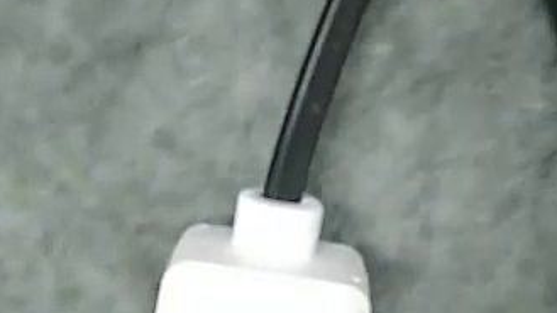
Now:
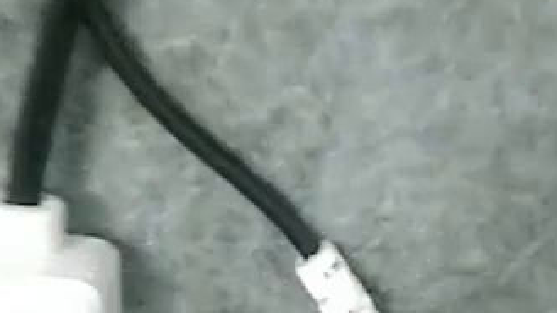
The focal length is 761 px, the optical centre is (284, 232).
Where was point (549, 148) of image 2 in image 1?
out of view
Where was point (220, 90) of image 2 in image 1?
out of view
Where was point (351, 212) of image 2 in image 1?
out of view
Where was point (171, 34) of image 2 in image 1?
out of view
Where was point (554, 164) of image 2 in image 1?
out of view
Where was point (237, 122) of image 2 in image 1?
out of view
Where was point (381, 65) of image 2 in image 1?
out of view
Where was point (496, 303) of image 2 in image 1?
out of view
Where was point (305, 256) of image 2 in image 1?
out of view
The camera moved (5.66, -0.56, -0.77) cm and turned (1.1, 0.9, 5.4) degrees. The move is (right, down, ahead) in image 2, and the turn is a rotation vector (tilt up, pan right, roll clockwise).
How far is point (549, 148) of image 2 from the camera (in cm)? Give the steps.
In image 1: out of view, so can't triangulate
Depth by eye ≈ 12.3 cm
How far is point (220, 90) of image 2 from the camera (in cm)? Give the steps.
In image 1: out of view, so can't triangulate
Depth by eye ≈ 11.7 cm
